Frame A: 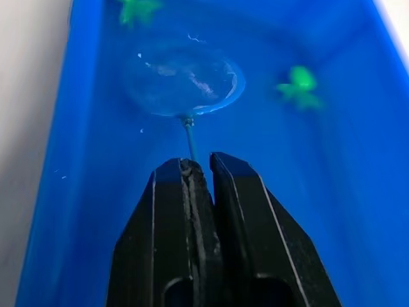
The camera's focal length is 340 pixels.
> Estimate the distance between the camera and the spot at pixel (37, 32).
18.9 centimetres.
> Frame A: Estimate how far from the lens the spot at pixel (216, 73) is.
19.3 centimetres.
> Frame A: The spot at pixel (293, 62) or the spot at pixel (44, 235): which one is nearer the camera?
The spot at pixel (44, 235).
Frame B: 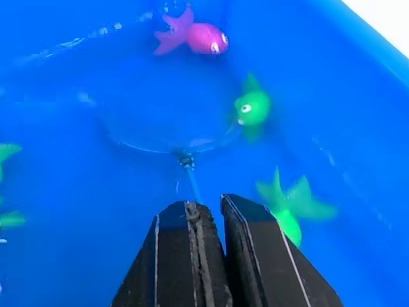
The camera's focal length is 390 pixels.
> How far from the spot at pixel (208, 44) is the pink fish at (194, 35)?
1.0 centimetres.
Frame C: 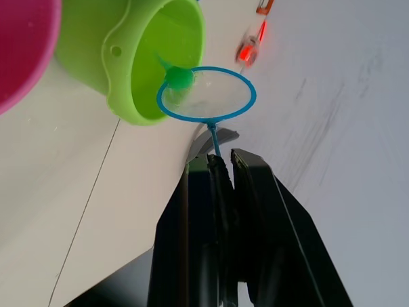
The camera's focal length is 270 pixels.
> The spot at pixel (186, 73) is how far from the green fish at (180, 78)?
0.7 centimetres.
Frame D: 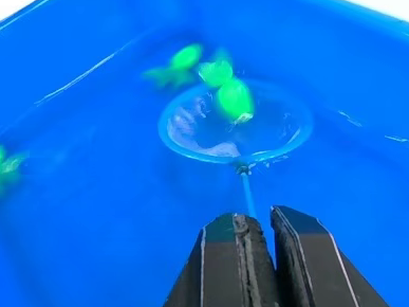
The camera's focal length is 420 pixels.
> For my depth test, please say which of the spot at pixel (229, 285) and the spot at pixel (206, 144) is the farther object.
The spot at pixel (206, 144).
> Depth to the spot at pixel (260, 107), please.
21.4 centimetres.
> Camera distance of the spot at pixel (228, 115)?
21.1 centimetres.
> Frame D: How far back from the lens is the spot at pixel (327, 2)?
18.1 centimetres.
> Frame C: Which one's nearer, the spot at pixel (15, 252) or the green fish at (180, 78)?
The green fish at (180, 78).
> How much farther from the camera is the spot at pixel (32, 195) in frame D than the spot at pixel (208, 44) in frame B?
4.6 centimetres.
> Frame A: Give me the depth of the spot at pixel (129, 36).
19.5 centimetres.
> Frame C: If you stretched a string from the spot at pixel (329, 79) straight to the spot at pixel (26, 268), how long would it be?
67.7 centimetres.
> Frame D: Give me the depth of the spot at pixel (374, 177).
18.6 centimetres.
